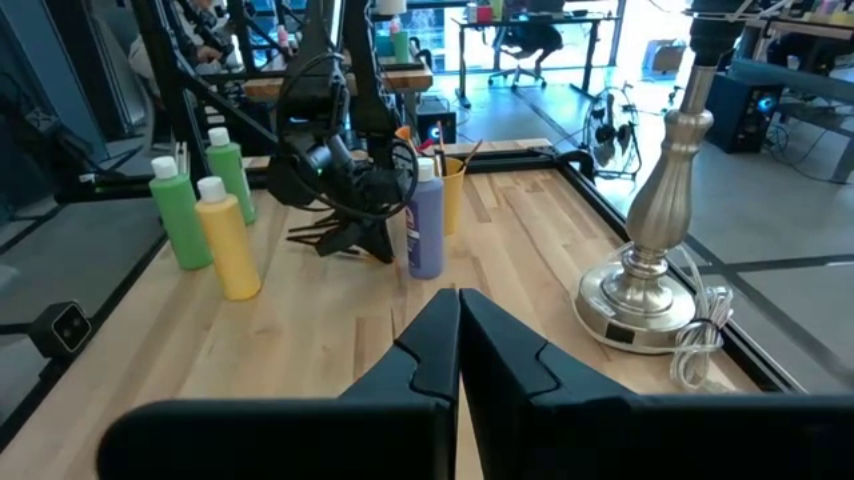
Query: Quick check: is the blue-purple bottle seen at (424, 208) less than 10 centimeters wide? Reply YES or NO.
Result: YES
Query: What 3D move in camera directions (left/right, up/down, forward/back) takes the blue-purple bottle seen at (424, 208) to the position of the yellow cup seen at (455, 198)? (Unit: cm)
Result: 4.7 centimeters right / 2.4 centimeters up / 12.1 centimeters forward
